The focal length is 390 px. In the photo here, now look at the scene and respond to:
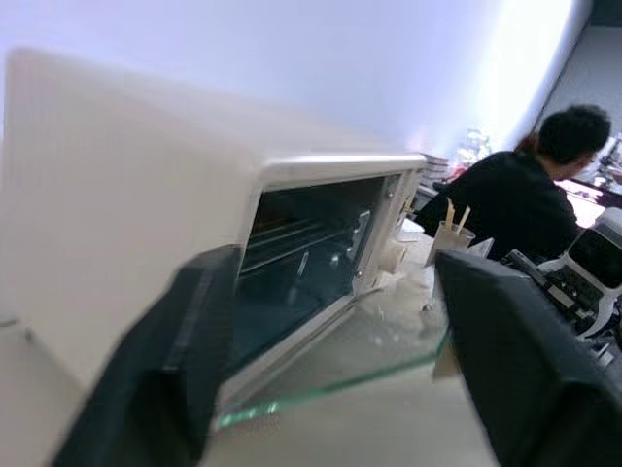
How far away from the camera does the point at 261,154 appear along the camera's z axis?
16.6 centimetres

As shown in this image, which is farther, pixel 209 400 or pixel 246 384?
pixel 246 384

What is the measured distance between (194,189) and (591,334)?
327 mm

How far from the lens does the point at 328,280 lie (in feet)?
1.45

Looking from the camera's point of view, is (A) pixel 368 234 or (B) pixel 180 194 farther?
(A) pixel 368 234

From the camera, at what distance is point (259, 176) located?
0.525 ft

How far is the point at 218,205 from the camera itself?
0.544 feet

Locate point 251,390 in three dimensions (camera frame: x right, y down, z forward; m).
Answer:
(-0.044, 0.115, 0.282)

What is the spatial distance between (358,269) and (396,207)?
0.09m

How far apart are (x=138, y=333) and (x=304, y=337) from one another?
29.8 cm

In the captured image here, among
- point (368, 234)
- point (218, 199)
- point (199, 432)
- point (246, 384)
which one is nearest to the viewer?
point (199, 432)

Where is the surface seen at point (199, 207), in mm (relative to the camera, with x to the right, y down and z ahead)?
(-49, -12, 170)

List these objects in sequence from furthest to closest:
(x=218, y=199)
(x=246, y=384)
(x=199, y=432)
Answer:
(x=246, y=384), (x=218, y=199), (x=199, y=432)

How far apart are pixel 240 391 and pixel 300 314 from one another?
0.386 ft

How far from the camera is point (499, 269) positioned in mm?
83

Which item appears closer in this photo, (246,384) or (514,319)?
(514,319)

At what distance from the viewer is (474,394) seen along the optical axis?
79 millimetres

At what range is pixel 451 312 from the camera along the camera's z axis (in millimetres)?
91

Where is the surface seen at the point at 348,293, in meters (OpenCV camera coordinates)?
(0.045, 0.072, 0.468)

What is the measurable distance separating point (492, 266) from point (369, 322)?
1.185 feet

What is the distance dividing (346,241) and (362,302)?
0.271 ft

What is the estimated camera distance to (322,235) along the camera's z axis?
1.403 ft

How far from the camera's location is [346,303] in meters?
0.44
